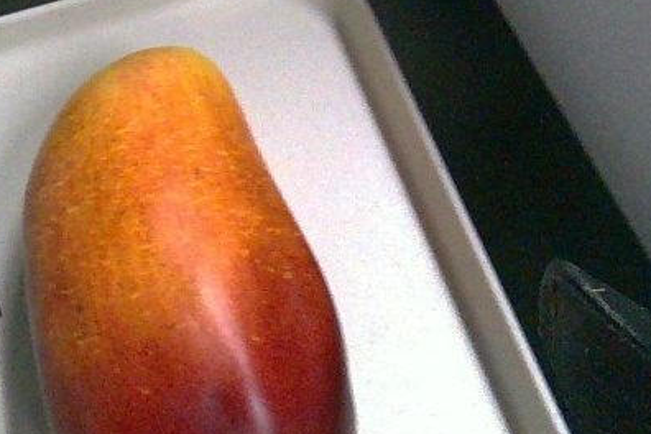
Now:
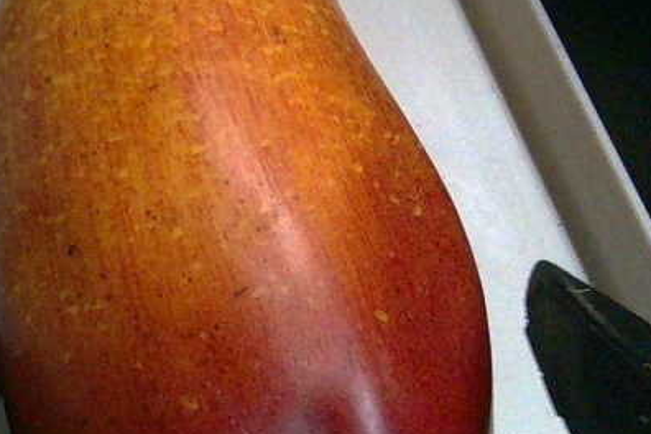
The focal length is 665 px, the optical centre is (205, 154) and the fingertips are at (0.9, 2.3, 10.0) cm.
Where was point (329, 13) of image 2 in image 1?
[238, 154]
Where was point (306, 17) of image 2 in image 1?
[219, 160]
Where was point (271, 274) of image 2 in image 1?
[187, 315]
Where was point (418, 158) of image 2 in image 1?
[294, 242]
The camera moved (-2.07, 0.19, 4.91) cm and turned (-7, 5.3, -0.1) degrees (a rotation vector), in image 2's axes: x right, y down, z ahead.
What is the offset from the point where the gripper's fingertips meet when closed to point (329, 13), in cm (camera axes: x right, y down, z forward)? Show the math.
Same point in image 1: (238, 154)
Lens distortion: small
Without the rotation = (238, 154) rotated by (7, -5.3, 0.1) degrees = (176, 72)
Shift in x = 176 - 329 = -153 px
Pixels from centre = 176 - 205 = -29 px
Depth = (focal length * move right - pixels from centre * move ahead) / shift = (665 * (-2.07) - (-29) * 4.91) / (-153) = (-1376.55 - (-142.39)) / (-153) = -1234.16 / (-153) = 8.1 cm
Right of the camera = (x - centre x) * depth / focal length = (329 - 205) * 8.1 / 665 = 1.5 cm
Down from the camera = (y - centre y) * depth / focal length = (13 - 154) * 8.1 / 665 = -1.7 cm
Offset = (right, down, depth) - fingertips = (1.5, -1.7, 8.1) - (0.9, 2.3, 10.0) = (0.6, -4.0, -1.9) cm
Is that point where the fingertips would close? no
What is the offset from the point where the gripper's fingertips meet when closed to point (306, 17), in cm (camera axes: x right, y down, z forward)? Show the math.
Same point in image 1: (219, 160)
Lens distortion: small
Without the rotation = (219, 160) rotated by (7, -5.3, 0.1) degrees = (157, 78)
Shift in x = 157 - 306 = -149 px
Pixels from centre = 157 - 205 = -48 px
Depth = (focal length * move right - pixels from centre * move ahead) / shift = (665 * (-2.07) - (-48) * 4.91) / (-149) = (-1376.55 - (-235.68)) / (-149) = -1140.87 / (-149) = 7.7 cm
Right of the camera = (x - centre x) * depth / focal length = (306 - 205) * 7.7 / 665 = 1.2 cm
Down from the camera = (y - centre y) * depth / focal length = (17 - 154) * 7.7 / 665 = -1.6 cm
Offset = (right, down, depth) - fingertips = (1.2, -1.6, 7.7) - (0.9, 2.3, 10.0) = (0.3, -3.9, -2.3) cm
Is that point where the fingertips would close? no
